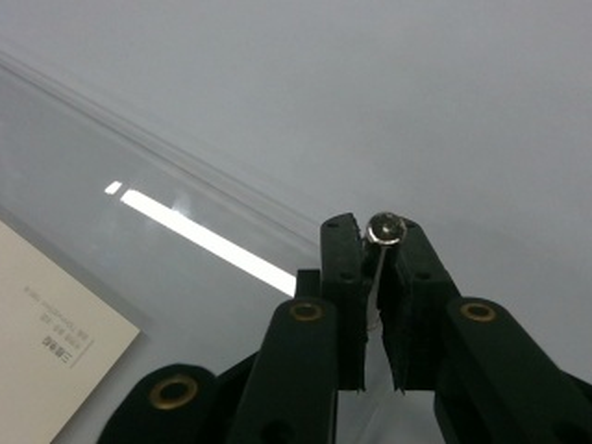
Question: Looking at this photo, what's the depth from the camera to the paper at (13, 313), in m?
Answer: Looks like 0.135 metres.

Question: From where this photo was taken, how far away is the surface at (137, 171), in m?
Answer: Estimated at 0.155 metres.

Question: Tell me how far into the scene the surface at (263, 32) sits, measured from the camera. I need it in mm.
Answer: Looks like 179 millimetres.

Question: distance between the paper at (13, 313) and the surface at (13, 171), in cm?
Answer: They're about 5.7 centimetres apart.

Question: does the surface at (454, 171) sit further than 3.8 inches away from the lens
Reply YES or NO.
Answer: YES.

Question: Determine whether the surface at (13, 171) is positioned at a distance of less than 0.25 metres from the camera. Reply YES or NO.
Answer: YES.

